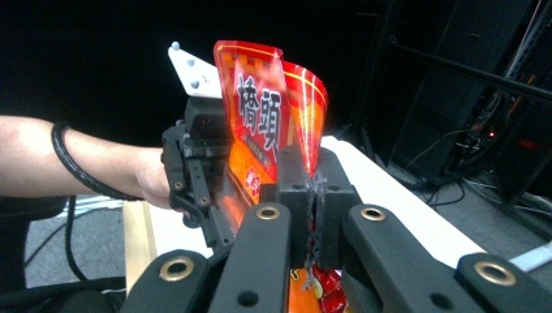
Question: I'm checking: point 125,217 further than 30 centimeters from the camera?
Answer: yes

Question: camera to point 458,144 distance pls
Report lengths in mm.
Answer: about 1656 millimeters

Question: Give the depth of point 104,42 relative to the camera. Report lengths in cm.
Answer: about 89.3 centimeters

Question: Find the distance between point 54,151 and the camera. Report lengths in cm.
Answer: about 31.1 centimeters

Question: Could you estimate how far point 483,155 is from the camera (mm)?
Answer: about 1842 millimeters

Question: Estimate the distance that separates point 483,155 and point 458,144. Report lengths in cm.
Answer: about 34.8 centimeters

